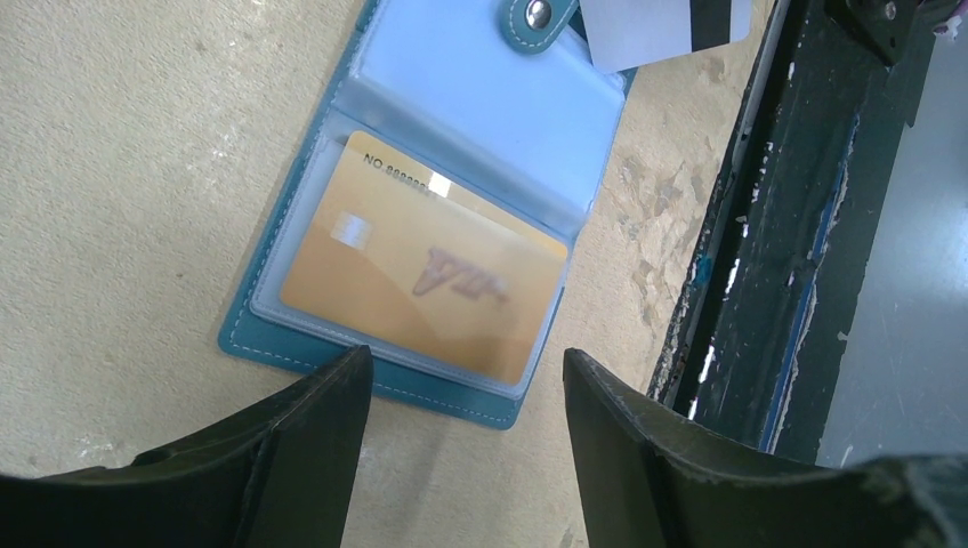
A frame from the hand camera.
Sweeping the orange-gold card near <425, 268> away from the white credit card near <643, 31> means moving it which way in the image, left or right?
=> Left
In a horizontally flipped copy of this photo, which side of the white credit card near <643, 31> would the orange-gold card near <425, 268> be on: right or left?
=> Right
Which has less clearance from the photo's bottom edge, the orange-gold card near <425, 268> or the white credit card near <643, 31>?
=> The orange-gold card
